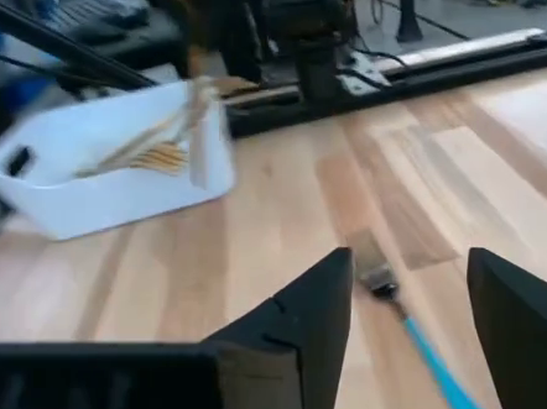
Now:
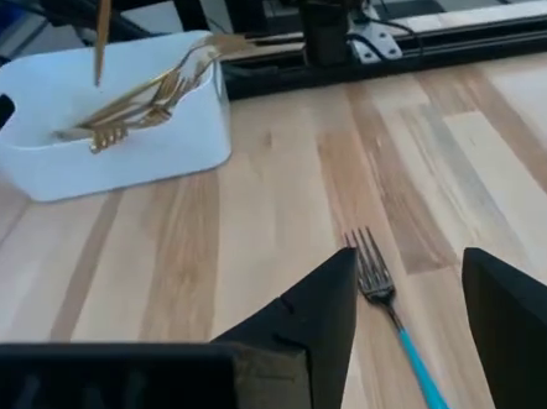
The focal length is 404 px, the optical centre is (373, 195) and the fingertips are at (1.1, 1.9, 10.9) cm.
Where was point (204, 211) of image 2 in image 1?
[212, 234]
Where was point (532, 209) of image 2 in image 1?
[524, 204]
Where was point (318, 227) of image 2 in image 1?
[321, 239]
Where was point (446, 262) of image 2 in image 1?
[445, 257]
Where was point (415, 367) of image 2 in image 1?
[422, 349]
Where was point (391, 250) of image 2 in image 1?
[392, 251]
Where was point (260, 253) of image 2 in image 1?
[267, 265]
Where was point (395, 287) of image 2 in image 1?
[398, 282]
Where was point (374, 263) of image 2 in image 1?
[376, 263]
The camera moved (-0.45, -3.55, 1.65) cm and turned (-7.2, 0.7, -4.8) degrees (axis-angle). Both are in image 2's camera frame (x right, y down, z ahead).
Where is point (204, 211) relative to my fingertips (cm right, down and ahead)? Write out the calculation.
Same point in image 1: (212, 234)
Lens distortion: small
Corrected for the turn = (212, 234) rotated by (7.2, -0.7, 4.8) degrees = (206, 169)
Shift in y = 169 - 211 = -42 px
Pixels from centre = 169 - 195 = -26 px
Depth = (focal length * move down - pixels from centre * move ahead) / shift = (404 * (-3.55) - (-26) * 1.65) / (-42) = (-1434.2 - (-42.9)) / (-42) = -1391.3 / (-42) = 33.1 cm
Right of the camera = (x - centre x) * depth / focal length = (204 - 373) * 33.1 / 404 = -13.8 cm
Down from the camera = (y - centre y) * depth / focal length = (211 - 195) * 33.1 / 404 = 1.3 cm
Offset = (right, down, depth) - fingertips = (-13.8, 1.3, 33.1) - (1.1, 1.9, 10.9) = (-14.9, -0.6, 22.2) cm
Would closing now pinch that exact spot? no
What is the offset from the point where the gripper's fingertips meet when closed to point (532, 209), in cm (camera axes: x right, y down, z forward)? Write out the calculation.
Same point in image 1: (524, 204)
Lens distortion: small
Corrected for the turn = (524, 204) rotated by (7.2, -0.7, 4.8) degrees = (520, 166)
Shift in y = 166 - 209 = -43 px
Pixels from centre = 166 - 195 = -29 px
Depth = (focal length * move down - pixels from centre * move ahead) / shift = (404 * (-3.55) - (-29) * 1.65) / (-43) = (-1434.2 - (-47.85)) / (-43) = -1386.35 / (-43) = 32.2 cm
Right of the camera = (x - centre x) * depth / focal length = (532 - 373) * 32.2 / 404 = 12.7 cm
Down from the camera = (y - centre y) * depth / focal length = (209 - 195) * 32.2 / 404 = 1.1 cm
Offset = (right, down, depth) - fingertips = (12.7, 1.1, 32.2) - (1.1, 1.9, 10.9) = (11.6, -0.8, 21.3) cm
Would closing now pinch that exact spot? no
